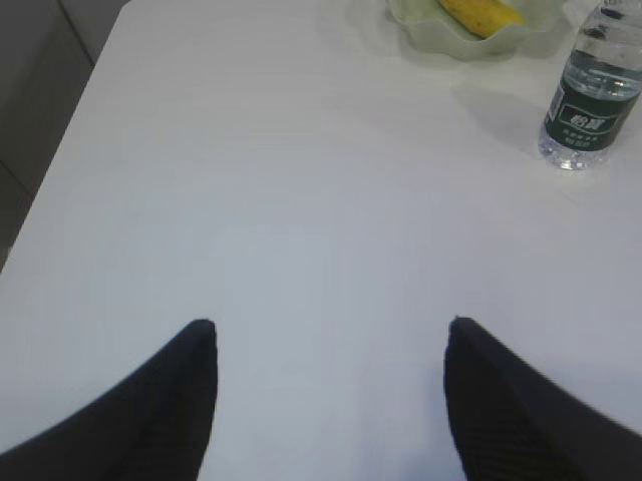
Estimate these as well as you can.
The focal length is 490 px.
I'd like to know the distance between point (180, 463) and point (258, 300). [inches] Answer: 11.2 inches
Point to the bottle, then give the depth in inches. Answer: (589, 95), 14.8 inches
